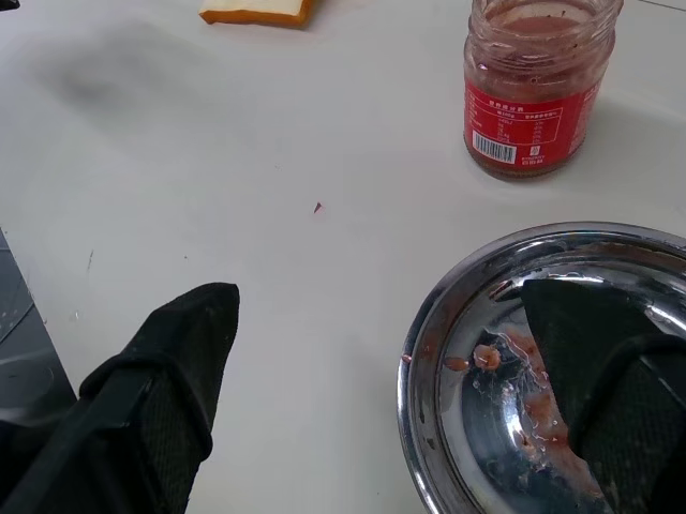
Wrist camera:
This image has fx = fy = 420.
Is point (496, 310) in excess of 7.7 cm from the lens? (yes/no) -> yes
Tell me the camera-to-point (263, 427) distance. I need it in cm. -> 19.7
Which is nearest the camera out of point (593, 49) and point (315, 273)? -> point (593, 49)
